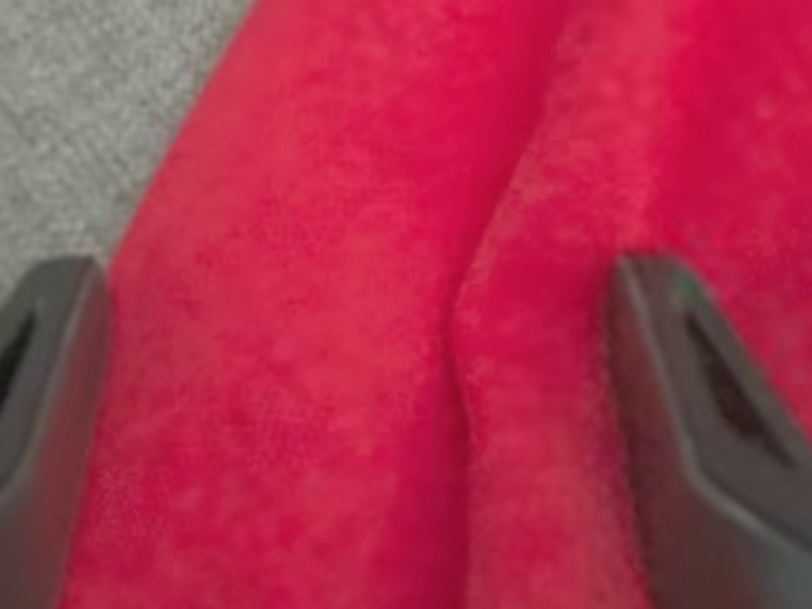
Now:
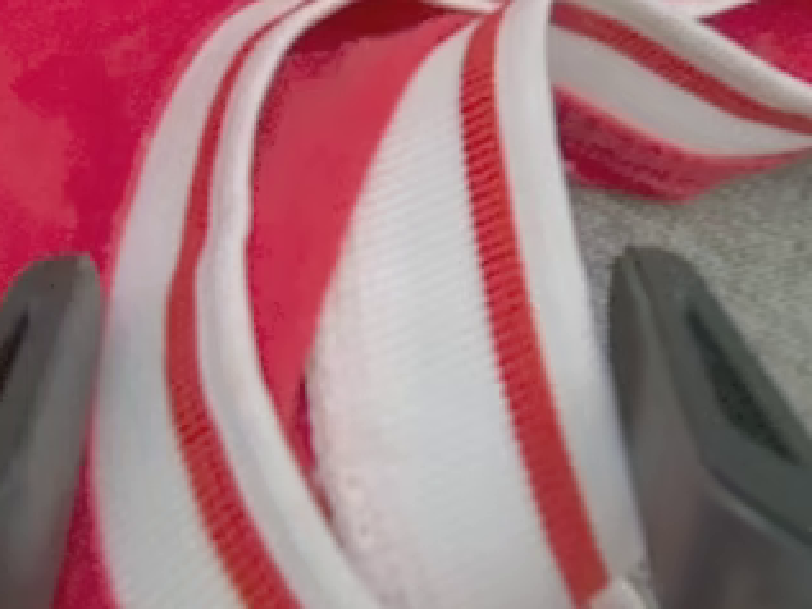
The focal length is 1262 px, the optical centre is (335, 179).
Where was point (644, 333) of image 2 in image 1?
on the gripper
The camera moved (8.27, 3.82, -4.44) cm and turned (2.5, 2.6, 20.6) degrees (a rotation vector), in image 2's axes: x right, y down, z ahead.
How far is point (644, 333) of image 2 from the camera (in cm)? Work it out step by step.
In image 1: it moves with the camera, so can't triangulate
Estimated depth ≈ 9.5 cm
